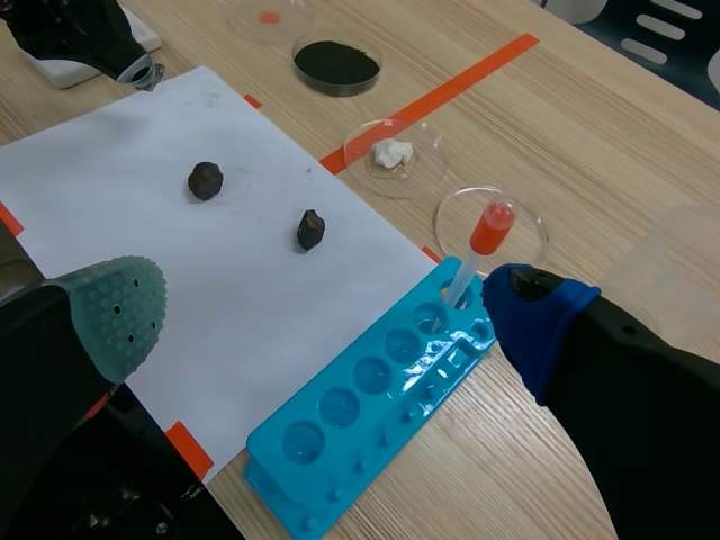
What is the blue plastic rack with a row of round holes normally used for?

It is normally used to hold test tubes upright.

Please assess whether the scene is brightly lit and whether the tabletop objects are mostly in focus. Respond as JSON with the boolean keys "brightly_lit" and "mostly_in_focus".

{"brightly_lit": true, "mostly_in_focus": true}

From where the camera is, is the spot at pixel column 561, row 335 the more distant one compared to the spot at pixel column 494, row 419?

no

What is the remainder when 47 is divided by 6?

The remainder is 5.

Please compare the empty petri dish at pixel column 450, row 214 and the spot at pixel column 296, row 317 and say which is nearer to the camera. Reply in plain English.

The nearer one is the spot at pixel column 296, row 317.

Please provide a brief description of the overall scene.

A light wooden table holds a sheet of white paper with two dark lumps on it, alongside several shallow round dishes, one of which contains a dark substance and another a white lump. A blue rack holding a tube with a red top stands at the edge of the paper, and orange tape marks parts of the table. Dark gripper parts with teal and blue tips extend into the view.

